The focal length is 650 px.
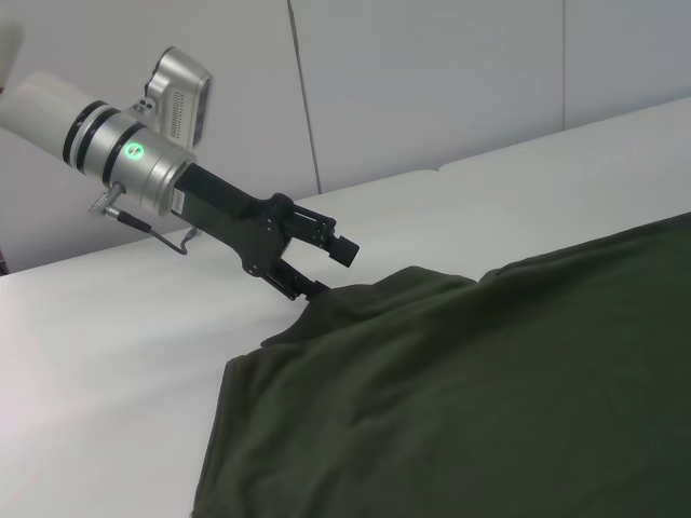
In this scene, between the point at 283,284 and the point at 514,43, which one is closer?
the point at 283,284

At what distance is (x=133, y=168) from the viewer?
502 mm

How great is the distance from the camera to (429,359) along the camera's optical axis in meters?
0.461

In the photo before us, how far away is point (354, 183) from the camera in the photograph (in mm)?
919

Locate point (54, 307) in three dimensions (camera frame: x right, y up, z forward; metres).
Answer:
(-0.301, -0.046, 0.669)

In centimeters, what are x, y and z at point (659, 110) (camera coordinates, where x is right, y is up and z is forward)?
(45.9, 22.6, 98.7)

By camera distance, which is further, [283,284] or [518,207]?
[518,207]

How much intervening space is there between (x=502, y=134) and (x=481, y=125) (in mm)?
39

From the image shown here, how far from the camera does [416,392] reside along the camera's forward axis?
1.414 ft

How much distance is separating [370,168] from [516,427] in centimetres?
58.5

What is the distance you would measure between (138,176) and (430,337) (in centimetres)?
25.3

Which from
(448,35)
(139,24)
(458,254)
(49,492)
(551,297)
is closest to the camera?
(49,492)

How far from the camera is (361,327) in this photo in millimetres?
501

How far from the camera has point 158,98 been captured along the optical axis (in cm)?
53.3

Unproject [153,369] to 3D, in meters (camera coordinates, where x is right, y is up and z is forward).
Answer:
(-0.158, -0.086, 0.527)

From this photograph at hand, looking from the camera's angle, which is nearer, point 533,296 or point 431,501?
point 431,501

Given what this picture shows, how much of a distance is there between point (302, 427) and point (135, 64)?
0.542 meters

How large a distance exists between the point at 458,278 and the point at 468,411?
185 mm

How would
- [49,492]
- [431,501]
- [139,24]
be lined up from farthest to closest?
1. [139,24]
2. [49,492]
3. [431,501]

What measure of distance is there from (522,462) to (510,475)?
0.041ft

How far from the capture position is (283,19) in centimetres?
81.2

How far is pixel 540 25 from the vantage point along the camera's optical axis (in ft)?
3.004

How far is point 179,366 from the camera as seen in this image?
1.727ft
